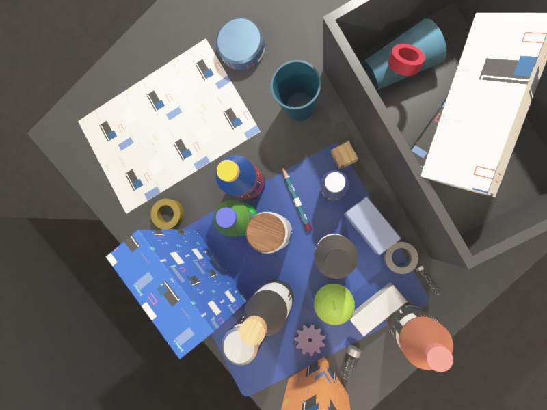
How much further from the camera does the cup at column 415, row 37 appear to be than the spot at column 455, row 137?
(A) 38.5 centimeters
(B) 7.6 centimeters
(C) 13.1 centimeters
(D) 22.4 centimeters
Answer: C
Which of these is closer to the viewer: the bolt at column 427, row 278 or the bottle at column 421, row 337?
(A) the bottle
(B) the bolt
Answer: A
Figure out whether the spot at column 415, row 380 or the spot at column 173, row 176 is nearer the camera.
(A) the spot at column 173, row 176
(B) the spot at column 415, row 380
Answer: A
Can you tell me which is farther away, the spot at column 86, row 9 or the spot at column 422, row 115?
(A) the spot at column 422, row 115
(B) the spot at column 86, row 9
Answer: B
